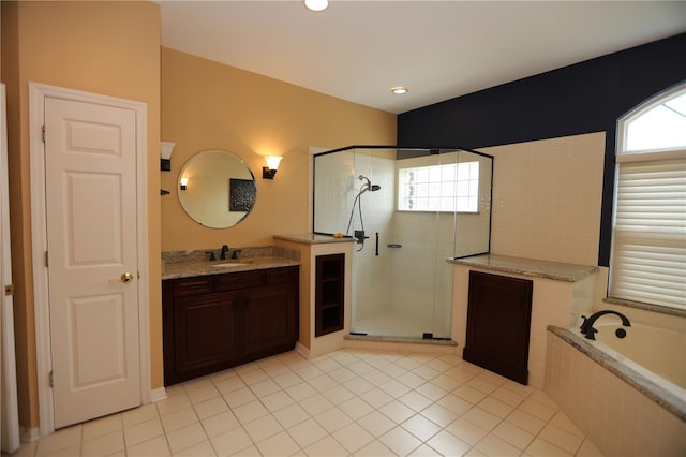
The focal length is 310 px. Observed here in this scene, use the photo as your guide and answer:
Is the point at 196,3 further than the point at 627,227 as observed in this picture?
No

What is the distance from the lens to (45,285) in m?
1.95

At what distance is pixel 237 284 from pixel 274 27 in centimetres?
214

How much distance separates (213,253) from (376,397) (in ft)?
6.55

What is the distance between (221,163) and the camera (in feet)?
10.4

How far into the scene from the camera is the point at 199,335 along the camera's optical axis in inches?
103

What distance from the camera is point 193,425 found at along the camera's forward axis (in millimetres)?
2100

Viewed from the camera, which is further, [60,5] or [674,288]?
[674,288]

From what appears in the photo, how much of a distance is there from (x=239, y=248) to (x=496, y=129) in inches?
125

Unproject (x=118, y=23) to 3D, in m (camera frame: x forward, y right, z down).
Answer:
(2.10, -1.49, -1.37)

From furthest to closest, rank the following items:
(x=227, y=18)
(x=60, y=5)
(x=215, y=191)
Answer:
(x=215, y=191)
(x=227, y=18)
(x=60, y=5)

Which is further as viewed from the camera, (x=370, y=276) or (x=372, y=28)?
(x=370, y=276)

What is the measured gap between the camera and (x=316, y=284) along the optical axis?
3.14 m

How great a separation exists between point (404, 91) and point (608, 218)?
7.99 ft

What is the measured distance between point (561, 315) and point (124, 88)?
3.63 meters

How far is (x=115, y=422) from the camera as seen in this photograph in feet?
6.96

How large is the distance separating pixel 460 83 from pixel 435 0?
156 centimetres

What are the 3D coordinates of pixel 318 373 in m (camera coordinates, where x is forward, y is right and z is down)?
(2.81, -0.22, 1.30)

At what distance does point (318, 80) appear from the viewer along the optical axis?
11.5ft

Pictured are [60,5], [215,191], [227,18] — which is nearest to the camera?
[60,5]

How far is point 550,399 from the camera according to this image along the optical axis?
2449 millimetres

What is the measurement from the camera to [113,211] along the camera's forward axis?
212cm

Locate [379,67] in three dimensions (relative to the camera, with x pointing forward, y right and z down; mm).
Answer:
(3127, 367, -1602)
